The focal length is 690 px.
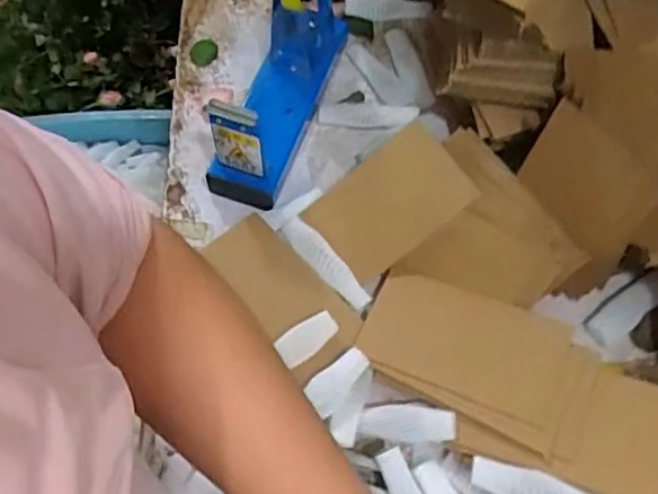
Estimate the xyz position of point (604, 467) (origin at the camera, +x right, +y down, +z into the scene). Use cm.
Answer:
(17.7, 14.0, 47.7)

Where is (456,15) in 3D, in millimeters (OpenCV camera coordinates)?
(97, -176, 516)

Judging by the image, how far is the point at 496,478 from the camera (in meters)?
0.470

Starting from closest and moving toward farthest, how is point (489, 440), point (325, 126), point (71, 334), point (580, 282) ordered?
point (71, 334), point (489, 440), point (580, 282), point (325, 126)

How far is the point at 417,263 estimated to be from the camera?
563 millimetres

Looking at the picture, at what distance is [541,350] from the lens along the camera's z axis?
0.526 meters

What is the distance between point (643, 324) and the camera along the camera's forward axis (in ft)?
1.851

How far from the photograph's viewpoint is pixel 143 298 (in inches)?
13.25

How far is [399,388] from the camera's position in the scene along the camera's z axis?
52.8cm

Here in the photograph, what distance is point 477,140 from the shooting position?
57.8cm

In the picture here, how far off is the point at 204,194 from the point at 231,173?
6.2 cm

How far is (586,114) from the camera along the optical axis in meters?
0.498

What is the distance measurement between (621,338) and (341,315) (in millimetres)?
217

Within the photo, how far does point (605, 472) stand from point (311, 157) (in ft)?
1.151

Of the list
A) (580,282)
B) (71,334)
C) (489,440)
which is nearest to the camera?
(71,334)

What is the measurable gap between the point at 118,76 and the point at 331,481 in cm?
153.1

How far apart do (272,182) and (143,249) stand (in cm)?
26.4

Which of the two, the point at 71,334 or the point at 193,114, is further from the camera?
the point at 193,114

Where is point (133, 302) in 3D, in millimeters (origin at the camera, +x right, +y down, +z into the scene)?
(-96, 27, 337)

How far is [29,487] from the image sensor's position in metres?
0.194

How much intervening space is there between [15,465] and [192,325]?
0.153m

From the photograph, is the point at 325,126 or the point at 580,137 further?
the point at 325,126

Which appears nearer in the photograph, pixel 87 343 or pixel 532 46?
pixel 87 343
